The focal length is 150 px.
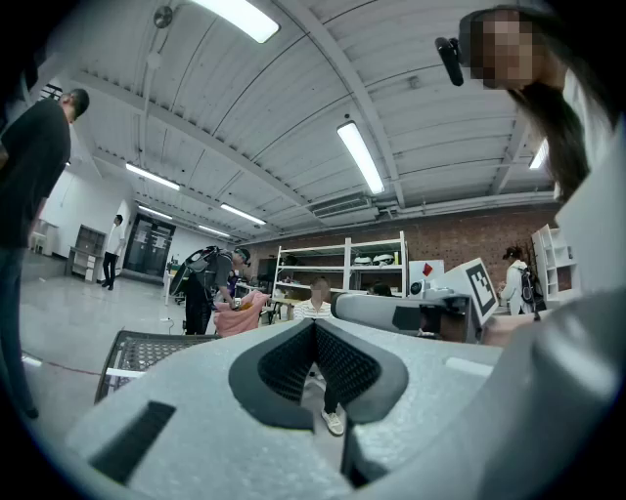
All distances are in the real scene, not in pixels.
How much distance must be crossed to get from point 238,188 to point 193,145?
139.0cm

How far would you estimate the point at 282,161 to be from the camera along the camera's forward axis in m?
2.26

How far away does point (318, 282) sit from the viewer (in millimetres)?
1577

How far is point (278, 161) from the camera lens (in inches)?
89.33

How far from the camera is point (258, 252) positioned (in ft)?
19.30

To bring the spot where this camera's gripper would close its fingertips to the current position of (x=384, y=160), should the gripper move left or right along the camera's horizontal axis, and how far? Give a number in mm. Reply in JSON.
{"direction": "right", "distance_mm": 1101}

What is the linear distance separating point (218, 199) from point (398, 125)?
424.5 centimetres

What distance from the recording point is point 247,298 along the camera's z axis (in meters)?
2.27

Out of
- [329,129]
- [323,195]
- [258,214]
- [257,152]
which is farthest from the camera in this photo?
[258,214]

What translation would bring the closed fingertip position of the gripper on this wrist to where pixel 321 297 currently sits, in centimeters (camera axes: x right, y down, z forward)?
(7.6, 49.0, 141.0)

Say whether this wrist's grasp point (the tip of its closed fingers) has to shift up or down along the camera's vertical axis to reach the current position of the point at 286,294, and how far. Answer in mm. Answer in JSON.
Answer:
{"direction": "down", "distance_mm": 1165}

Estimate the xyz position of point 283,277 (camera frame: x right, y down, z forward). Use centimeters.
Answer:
(-91.7, 95.5, 437.3)

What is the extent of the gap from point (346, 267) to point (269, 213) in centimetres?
279.2

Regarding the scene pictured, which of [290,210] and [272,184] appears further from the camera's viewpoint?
[290,210]

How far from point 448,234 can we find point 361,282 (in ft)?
6.84

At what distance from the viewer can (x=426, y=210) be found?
247.5 centimetres

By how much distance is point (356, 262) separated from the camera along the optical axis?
107.94 inches

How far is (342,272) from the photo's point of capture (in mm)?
3502

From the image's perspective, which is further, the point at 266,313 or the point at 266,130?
the point at 266,313

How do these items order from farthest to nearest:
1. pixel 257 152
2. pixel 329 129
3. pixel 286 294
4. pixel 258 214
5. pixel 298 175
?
pixel 258 214
pixel 286 294
pixel 298 175
pixel 257 152
pixel 329 129

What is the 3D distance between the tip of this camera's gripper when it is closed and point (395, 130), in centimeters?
229.6

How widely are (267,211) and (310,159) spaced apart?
2.32 meters

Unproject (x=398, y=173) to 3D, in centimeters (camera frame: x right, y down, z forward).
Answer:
(146.1, -126.0, 218.0)

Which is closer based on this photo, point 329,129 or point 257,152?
point 329,129

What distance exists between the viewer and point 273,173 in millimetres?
2559

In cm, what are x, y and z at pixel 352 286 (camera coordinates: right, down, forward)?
(83.8, 86.2, 304.1)

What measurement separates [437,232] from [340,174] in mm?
2284
